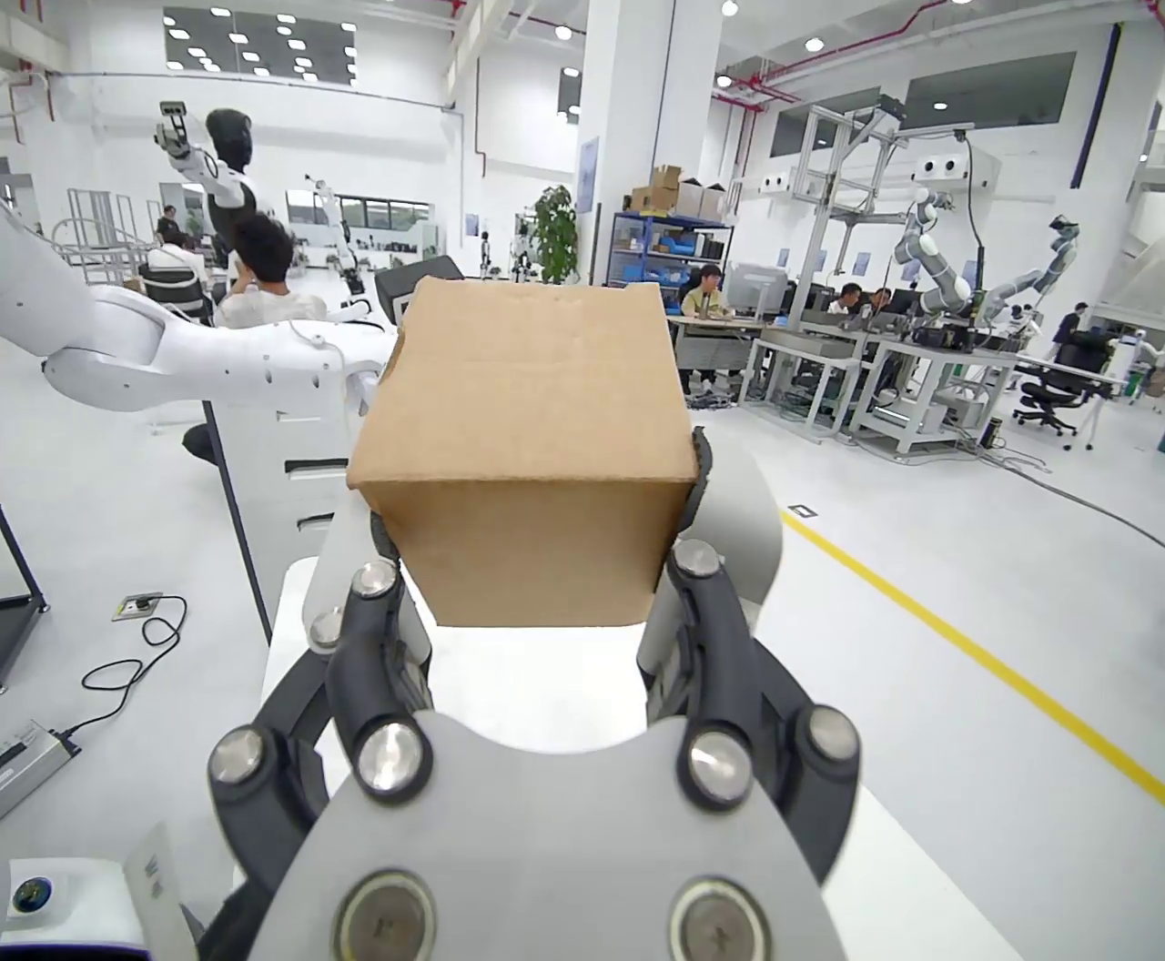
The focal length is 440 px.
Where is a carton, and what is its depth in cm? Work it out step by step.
Position in the image: (523, 454)
Edge pixels: (353, 455), (695, 455)
Apparent size = 695 - 353 = 342 px
Real size: about 7.8 cm
Depth = focal length * real size / apparent size = 440 * 7.8 / 342 = 10.0 cm
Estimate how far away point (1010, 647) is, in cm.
152.9
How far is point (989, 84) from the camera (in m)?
3.923
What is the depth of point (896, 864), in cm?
37.5
